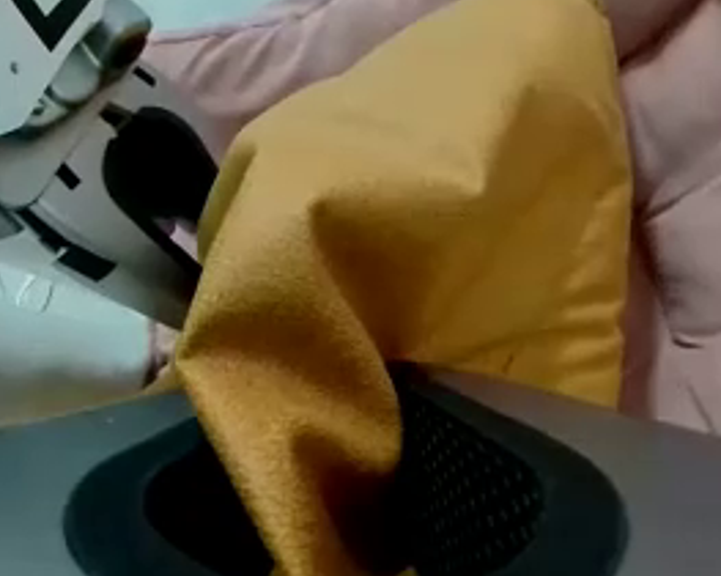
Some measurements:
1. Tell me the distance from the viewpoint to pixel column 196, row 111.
19.2 cm
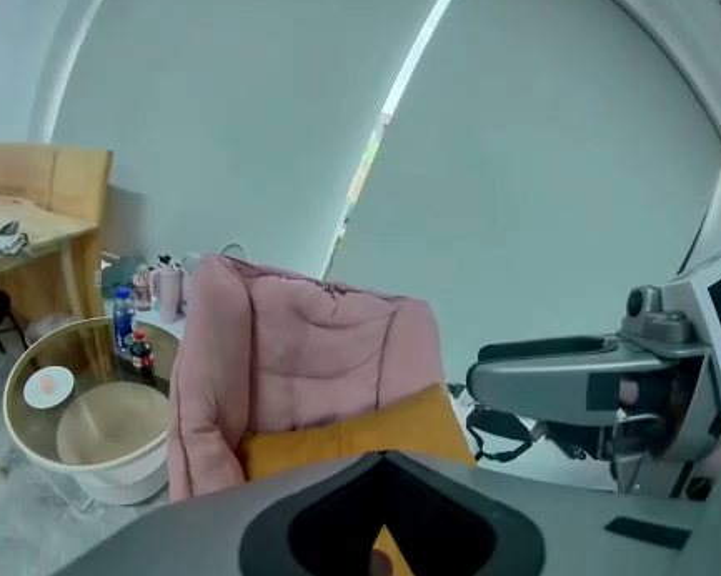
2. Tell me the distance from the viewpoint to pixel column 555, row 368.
10.0 cm
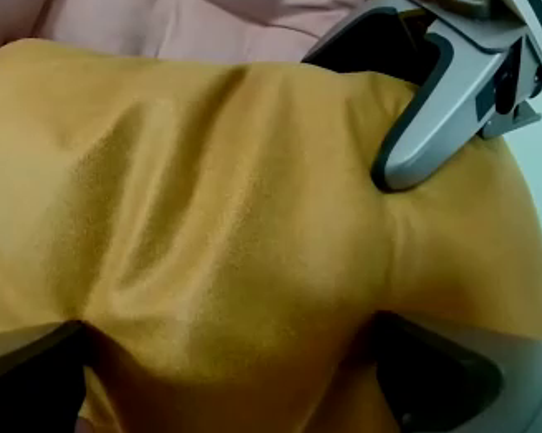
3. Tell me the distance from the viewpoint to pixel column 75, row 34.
15.8 cm
